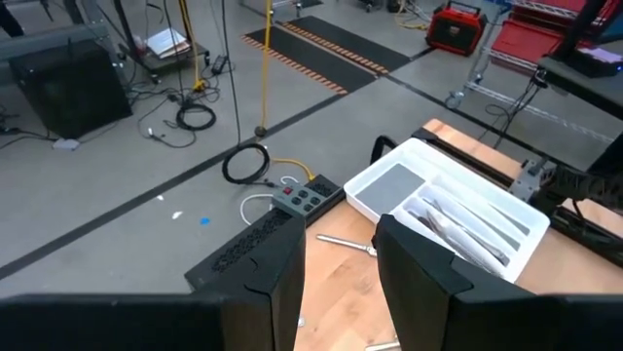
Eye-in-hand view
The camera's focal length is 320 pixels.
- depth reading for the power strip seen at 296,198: 109.0 centimetres
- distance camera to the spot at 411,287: 7.8 centimetres
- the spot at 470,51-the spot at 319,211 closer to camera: the spot at 319,211
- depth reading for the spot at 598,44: 105.7 centimetres
